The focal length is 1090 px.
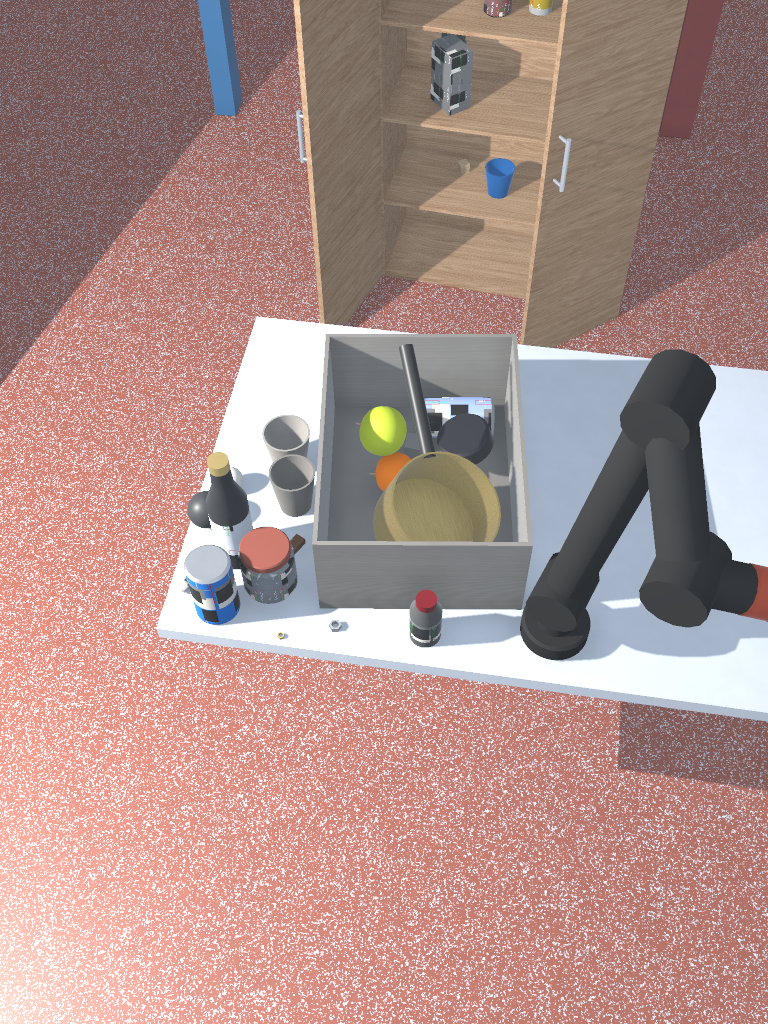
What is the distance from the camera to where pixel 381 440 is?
1.66 metres

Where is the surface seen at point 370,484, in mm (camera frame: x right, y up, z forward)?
(-22, 44, 1752)

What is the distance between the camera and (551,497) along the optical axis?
1.74 meters

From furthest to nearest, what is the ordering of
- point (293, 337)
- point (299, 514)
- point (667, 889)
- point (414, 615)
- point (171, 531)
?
point (171, 531), point (667, 889), point (293, 337), point (299, 514), point (414, 615)

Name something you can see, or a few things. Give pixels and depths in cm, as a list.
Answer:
- jar [267, 565]: 155.2 cm
- pot [435, 487]: 168.9 cm

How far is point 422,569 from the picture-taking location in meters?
1.53

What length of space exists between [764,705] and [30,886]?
1483mm

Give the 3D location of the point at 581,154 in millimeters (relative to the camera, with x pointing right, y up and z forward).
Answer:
(454, 821, 2504)

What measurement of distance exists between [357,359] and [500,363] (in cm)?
23.0

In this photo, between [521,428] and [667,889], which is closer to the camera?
[521,428]

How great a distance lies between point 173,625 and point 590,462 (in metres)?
0.71

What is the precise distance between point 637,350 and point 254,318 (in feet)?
3.54

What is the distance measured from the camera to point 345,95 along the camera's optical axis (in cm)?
255.4

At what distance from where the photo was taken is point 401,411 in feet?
6.04

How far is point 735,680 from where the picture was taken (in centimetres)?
154.5

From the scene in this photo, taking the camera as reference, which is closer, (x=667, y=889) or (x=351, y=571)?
(x=351, y=571)

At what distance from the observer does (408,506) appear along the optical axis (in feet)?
5.45

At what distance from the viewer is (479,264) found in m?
3.21
